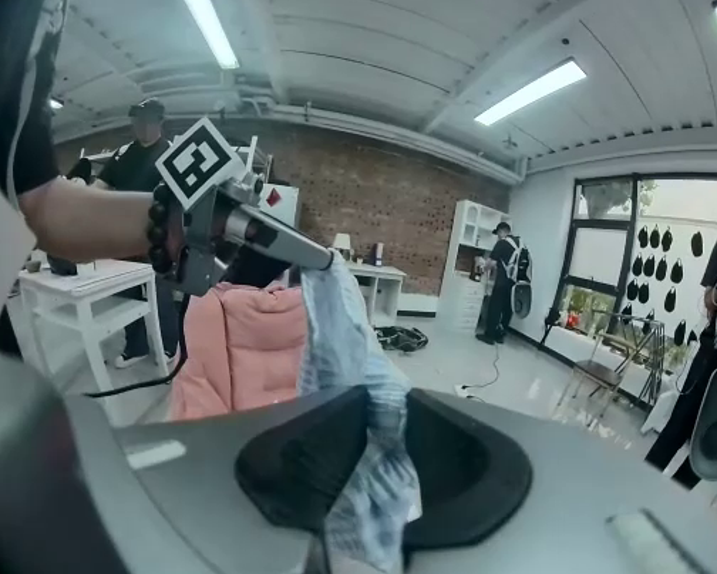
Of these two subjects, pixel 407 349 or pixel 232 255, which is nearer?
pixel 232 255

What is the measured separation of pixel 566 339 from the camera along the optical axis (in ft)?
6.583

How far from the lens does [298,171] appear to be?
2.749 meters

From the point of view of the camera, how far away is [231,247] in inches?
8.29

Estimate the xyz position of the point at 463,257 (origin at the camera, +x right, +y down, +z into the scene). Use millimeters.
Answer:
(1657, -478, 3123)

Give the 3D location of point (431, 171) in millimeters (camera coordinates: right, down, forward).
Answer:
(1100, -1807, 2945)

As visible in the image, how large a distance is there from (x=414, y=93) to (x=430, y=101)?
24.8 centimetres

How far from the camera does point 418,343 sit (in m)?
2.241

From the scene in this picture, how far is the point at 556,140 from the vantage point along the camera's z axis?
5.882 feet

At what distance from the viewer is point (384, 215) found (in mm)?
3032

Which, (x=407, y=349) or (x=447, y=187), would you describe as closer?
(x=407, y=349)

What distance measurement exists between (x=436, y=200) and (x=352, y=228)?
1401mm

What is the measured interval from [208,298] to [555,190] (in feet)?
13.663

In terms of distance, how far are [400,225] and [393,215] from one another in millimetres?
185

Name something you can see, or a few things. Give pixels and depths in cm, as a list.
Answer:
- pink mat (238, 346): 73.4 cm

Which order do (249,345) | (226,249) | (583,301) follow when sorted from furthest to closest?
(583,301) → (249,345) → (226,249)

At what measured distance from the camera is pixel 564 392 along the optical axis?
1.355 m

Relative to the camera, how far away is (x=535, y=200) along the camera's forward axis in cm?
265.9
